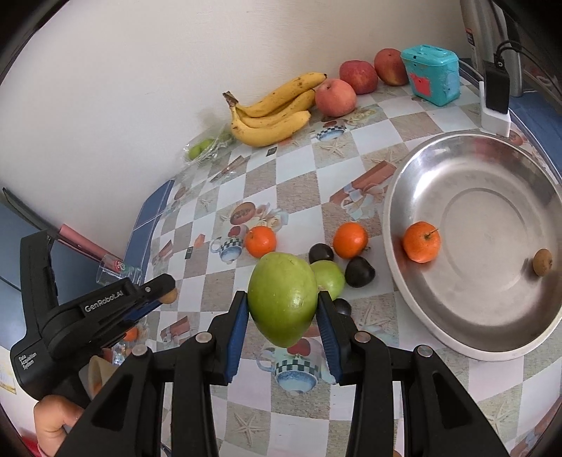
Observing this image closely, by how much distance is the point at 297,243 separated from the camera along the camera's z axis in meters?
0.261

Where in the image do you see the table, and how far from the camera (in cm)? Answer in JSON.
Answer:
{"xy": [415, 123], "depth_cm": 23.1}

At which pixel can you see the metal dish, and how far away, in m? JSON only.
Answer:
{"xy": [397, 196], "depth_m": 0.185}

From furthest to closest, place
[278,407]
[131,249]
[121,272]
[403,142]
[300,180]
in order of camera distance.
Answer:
[131,249] → [121,272] → [300,180] → [403,142] → [278,407]

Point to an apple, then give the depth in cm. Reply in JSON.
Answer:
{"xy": [330, 277], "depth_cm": 17.5}

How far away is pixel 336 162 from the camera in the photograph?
0.279 metres

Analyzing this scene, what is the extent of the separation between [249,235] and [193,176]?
0.376 metres

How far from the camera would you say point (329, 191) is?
0.267 meters

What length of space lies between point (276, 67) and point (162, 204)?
0.498 m

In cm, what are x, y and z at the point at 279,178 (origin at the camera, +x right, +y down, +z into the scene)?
(0.0, -9.9, 32.5)

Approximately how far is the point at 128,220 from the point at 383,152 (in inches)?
42.68

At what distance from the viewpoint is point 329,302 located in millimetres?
99

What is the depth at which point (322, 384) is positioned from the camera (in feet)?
0.565

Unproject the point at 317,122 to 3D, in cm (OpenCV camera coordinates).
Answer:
(6.9, -22.2, 35.2)

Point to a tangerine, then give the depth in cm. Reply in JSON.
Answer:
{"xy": [421, 242], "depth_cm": 15.4}

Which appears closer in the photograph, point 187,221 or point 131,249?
point 187,221

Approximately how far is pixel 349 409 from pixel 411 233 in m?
0.170

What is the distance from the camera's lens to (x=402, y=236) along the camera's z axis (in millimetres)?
179

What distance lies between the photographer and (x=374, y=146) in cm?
25.5

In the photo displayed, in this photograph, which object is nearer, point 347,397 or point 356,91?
point 347,397

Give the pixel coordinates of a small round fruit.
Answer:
(542, 262)

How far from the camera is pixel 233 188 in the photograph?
0.384m
